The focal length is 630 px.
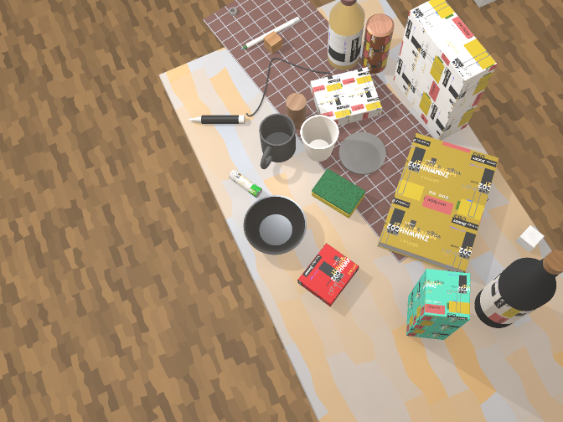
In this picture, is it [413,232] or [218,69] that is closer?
[413,232]

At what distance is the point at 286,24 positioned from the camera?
1359mm

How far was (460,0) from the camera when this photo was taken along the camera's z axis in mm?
2418

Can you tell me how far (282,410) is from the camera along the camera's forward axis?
191.7 centimetres

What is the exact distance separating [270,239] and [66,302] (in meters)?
1.14

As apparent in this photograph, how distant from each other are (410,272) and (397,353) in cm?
15.2

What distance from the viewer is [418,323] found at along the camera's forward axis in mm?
1014

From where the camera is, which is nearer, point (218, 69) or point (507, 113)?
point (218, 69)

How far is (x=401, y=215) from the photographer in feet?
3.85

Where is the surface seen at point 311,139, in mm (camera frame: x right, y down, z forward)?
(59, -143, 1257)

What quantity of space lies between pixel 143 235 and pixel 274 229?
103.9 cm

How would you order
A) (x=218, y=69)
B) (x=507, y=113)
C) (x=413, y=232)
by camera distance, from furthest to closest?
(x=507, y=113)
(x=218, y=69)
(x=413, y=232)

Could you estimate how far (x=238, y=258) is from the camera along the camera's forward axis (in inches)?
82.38

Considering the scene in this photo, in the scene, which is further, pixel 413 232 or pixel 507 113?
pixel 507 113

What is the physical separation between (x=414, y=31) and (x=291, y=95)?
25.6 cm

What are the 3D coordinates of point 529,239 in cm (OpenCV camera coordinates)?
(44.7, 5.1, 114.9)

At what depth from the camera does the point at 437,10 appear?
1.10 m

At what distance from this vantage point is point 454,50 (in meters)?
1.07

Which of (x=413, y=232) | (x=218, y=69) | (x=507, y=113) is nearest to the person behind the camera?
(x=413, y=232)

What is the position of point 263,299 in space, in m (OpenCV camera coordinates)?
(-0.033, 0.163, 1.160)

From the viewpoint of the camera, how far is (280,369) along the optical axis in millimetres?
1960

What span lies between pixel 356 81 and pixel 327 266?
39.1cm

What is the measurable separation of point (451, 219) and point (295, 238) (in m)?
0.29
